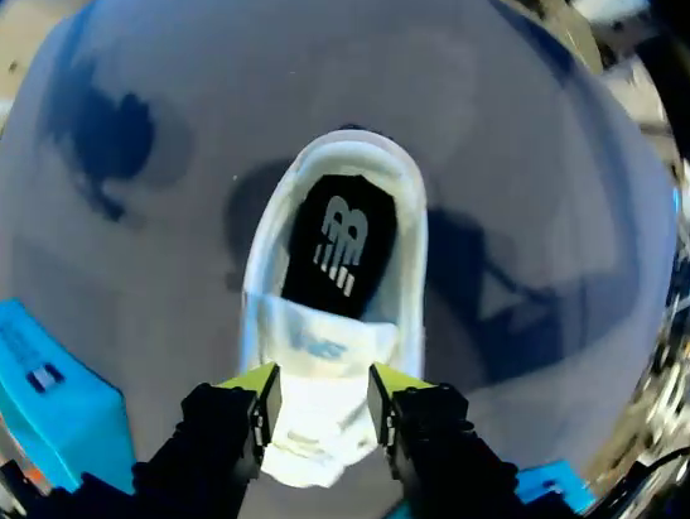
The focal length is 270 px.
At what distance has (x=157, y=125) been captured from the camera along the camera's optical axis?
0.187m

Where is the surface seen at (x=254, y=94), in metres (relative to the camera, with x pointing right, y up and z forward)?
(-0.076, 0.144, 0.190)

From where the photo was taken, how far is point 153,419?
22.4 cm

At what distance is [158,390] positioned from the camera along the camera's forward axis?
219 mm

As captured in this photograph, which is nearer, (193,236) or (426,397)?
(426,397)

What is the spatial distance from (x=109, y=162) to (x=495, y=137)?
39.2 centimetres

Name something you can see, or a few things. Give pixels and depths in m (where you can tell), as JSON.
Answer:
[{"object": "tongue", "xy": [321, 345]}, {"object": "black insole", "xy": [342, 250], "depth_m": 0.162}]

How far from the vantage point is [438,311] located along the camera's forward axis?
219 mm

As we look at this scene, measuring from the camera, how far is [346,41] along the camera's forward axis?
7.31 inches

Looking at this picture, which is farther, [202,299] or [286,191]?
[202,299]

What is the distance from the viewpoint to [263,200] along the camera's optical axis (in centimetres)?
20.2

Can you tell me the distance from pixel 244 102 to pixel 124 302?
0.232m

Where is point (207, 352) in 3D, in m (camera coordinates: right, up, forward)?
(-0.128, -0.088, 0.215)

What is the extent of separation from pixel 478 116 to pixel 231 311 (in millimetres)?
284

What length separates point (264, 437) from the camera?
0.077 metres

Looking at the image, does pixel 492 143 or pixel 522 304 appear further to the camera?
pixel 522 304

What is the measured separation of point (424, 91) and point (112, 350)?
1.407ft

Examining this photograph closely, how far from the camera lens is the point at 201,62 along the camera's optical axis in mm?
181
